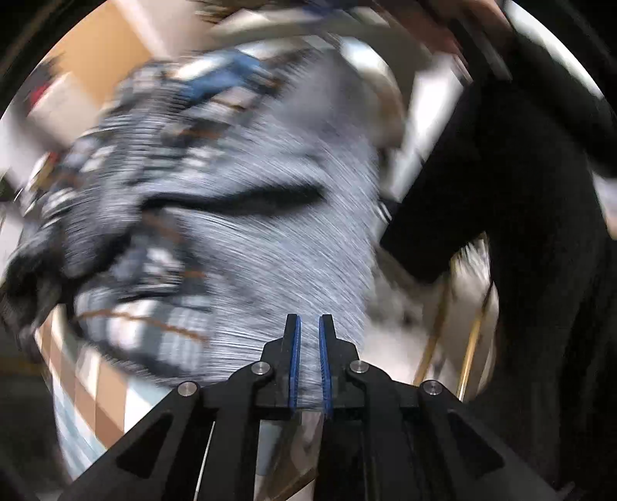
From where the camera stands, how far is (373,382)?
6.5 cm

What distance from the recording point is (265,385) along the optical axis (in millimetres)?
69

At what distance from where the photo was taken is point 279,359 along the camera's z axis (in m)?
0.079

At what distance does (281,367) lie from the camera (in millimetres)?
76

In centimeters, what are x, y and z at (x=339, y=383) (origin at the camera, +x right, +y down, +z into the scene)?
(1.0, 3.8, 6.8)

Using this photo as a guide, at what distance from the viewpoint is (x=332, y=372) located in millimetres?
72

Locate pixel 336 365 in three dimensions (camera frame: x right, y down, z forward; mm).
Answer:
(9, 35, 75)

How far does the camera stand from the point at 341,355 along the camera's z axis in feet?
0.259

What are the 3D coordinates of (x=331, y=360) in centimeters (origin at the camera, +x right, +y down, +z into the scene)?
(0.8, 3.4, 7.7)

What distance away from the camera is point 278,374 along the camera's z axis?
2.88 inches

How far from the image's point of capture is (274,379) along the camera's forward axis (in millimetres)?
71

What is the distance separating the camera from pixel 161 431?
0.041 metres
